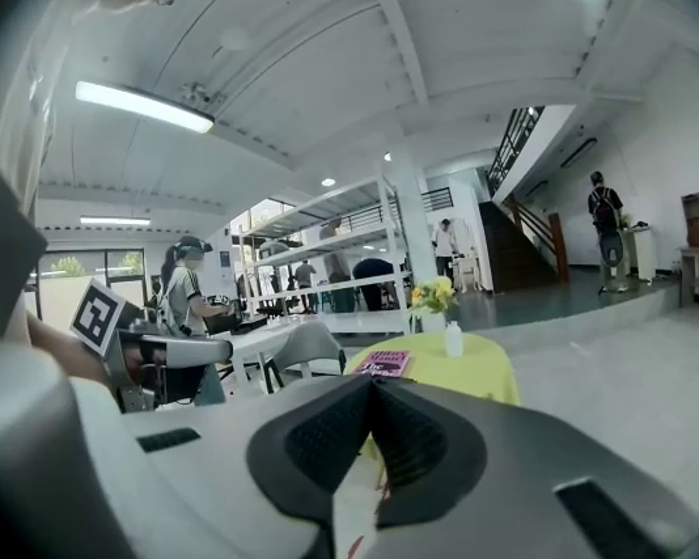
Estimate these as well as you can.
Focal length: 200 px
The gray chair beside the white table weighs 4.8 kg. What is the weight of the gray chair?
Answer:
4.8 kg
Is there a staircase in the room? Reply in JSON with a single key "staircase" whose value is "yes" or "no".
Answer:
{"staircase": "yes"}
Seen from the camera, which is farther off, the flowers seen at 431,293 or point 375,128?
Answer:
Point 375,128
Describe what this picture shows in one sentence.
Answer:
A wide-angle view past dark gripper jaws shows a large white-walled room with several people, a white shelving frame, and a table with a yellow-green cover holding flowers, a book and a small white bottle.
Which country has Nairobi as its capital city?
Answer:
Nairobi is the capital city of Kenya.
